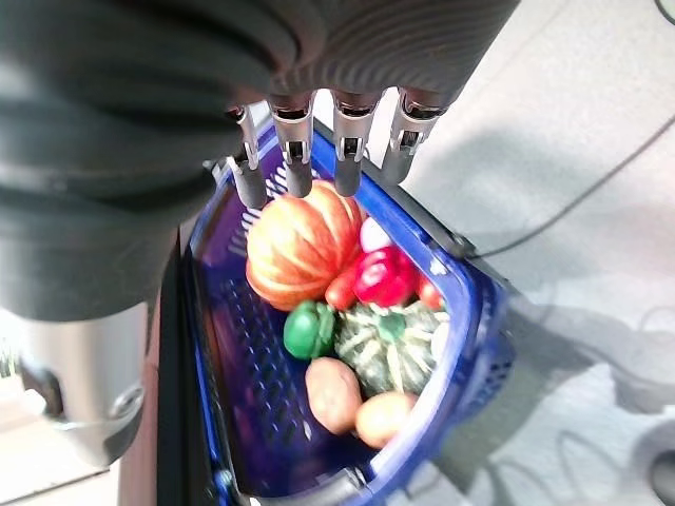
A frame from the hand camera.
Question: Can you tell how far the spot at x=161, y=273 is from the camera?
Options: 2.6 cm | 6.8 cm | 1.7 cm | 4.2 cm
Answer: 6.8 cm

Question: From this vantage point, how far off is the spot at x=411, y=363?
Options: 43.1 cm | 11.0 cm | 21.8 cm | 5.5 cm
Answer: 43.1 cm

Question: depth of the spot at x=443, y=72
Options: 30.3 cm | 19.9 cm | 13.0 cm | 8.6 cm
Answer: 8.6 cm

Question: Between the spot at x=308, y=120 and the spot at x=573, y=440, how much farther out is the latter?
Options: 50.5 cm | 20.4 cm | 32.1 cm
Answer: 32.1 cm

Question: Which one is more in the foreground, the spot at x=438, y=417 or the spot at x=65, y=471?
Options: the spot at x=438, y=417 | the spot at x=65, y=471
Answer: the spot at x=438, y=417

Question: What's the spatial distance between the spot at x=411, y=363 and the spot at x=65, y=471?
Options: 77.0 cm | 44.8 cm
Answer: 44.8 cm

